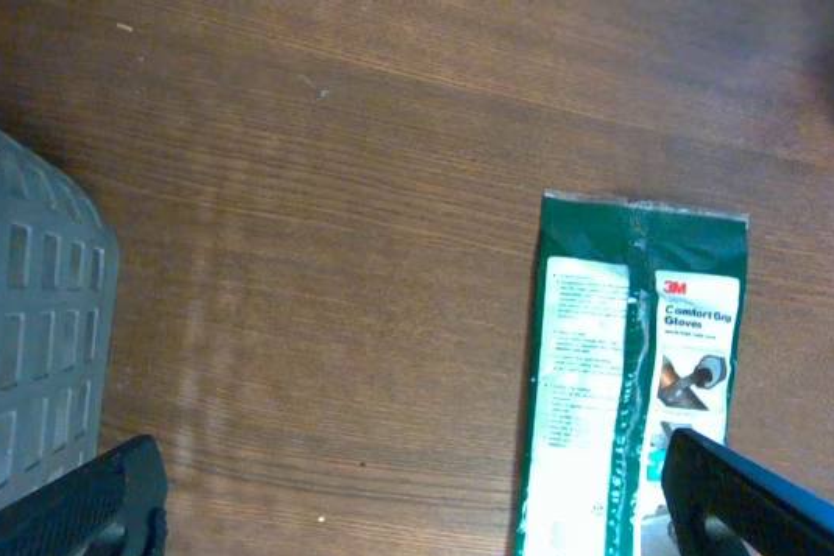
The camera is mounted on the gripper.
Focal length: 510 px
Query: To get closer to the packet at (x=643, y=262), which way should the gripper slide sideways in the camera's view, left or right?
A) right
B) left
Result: A)
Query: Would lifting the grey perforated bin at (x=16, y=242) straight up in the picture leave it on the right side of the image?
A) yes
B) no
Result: B)
